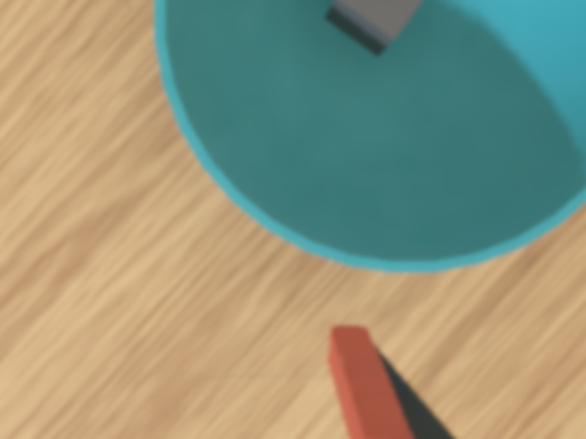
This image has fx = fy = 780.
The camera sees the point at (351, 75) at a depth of 10.2 inches.
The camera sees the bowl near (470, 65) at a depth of 10.4 inches.
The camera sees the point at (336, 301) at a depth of 10.2 inches.
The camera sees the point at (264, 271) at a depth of 10.1 inches.
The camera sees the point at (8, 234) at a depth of 9.8 inches.
